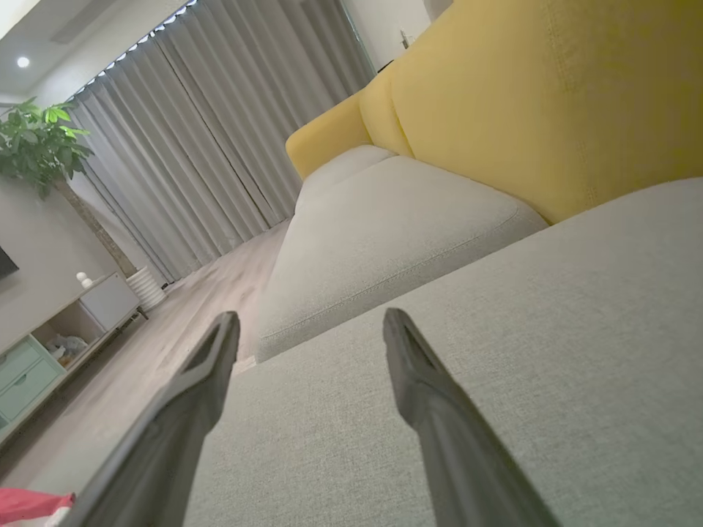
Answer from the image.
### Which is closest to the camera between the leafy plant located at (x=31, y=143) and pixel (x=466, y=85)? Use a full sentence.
Depth-wise, of the leafy plant located at (x=31, y=143) and pixel (x=466, y=85), the nearer is pixel (x=466, y=85).

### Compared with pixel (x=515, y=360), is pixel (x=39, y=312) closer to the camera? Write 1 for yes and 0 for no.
0

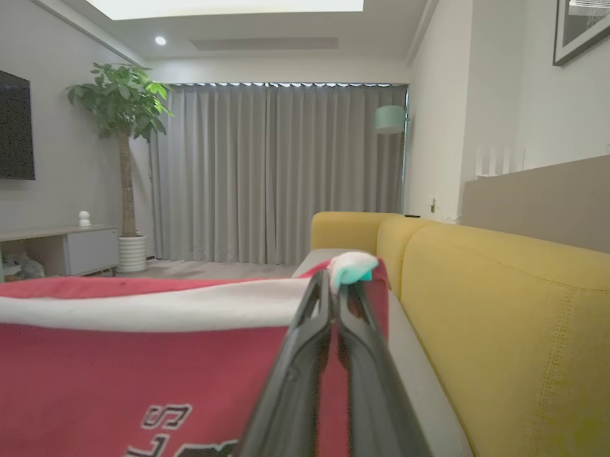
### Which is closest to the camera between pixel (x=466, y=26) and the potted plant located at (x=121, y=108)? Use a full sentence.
Depth-wise, of pixel (x=466, y=26) and the potted plant located at (x=121, y=108), the nearer is pixel (x=466, y=26).

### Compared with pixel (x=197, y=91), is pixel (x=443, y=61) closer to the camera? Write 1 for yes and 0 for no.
1

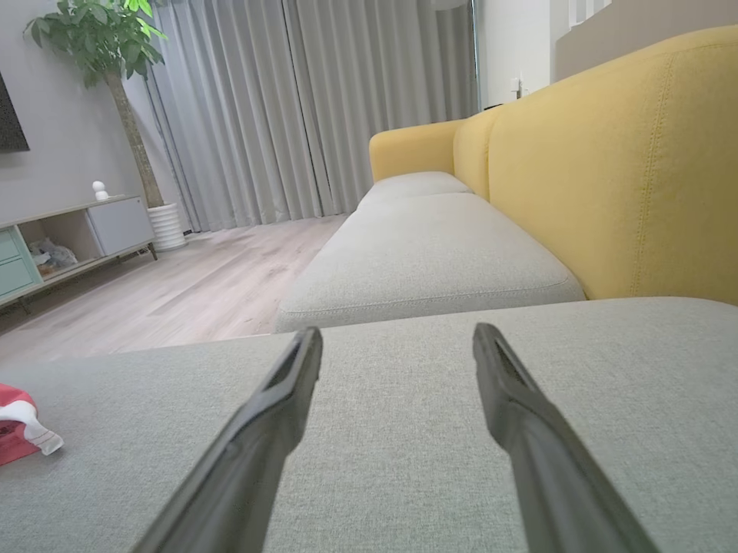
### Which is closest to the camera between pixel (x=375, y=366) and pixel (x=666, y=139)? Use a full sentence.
Depth-wise, of pixel (x=375, y=366) and pixel (x=666, y=139), the nearer is pixel (x=375, y=366).

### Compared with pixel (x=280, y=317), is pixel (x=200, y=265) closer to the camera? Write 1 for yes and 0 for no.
0

